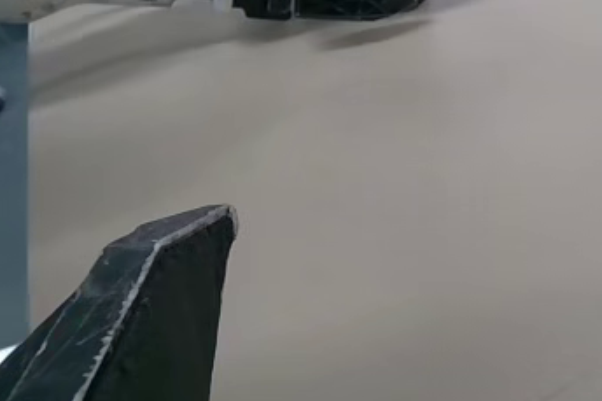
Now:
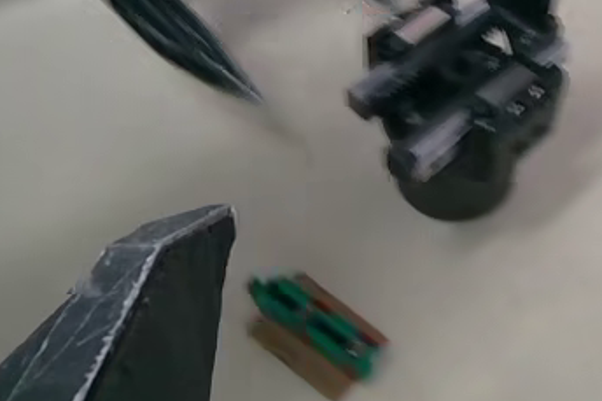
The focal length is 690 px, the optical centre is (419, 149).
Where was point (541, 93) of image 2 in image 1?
moved
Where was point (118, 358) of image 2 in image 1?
on the gripper
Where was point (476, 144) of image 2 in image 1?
moved
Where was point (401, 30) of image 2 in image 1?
moved
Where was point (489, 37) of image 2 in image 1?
moved
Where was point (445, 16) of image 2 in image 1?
moved
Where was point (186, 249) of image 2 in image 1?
on the gripper
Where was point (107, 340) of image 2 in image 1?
on the gripper
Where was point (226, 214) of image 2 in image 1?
on the gripper
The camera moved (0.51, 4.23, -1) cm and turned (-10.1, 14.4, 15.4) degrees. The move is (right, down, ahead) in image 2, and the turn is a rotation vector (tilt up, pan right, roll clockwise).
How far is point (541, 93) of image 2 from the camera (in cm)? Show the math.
Match in image 1: it moved, so can't triangulate
Depth ≈ 22.8 cm
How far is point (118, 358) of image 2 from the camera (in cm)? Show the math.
Match in image 1: it moves with the camera, so can't triangulate
Depth ≈ 6.4 cm
